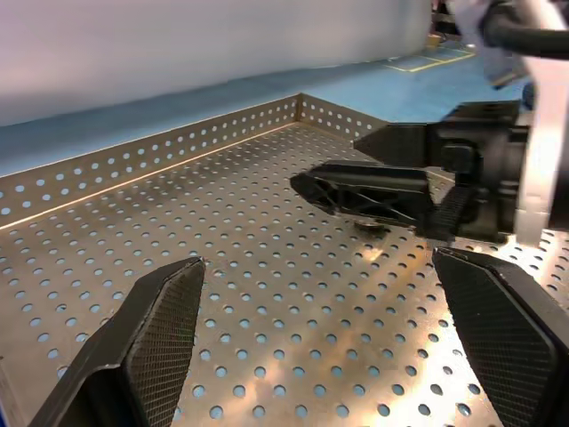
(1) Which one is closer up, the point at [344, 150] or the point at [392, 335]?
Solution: The point at [392, 335]
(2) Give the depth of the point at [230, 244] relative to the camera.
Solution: 28.1 cm
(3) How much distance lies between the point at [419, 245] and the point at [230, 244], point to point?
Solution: 15.8 cm
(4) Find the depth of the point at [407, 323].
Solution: 23.5 cm
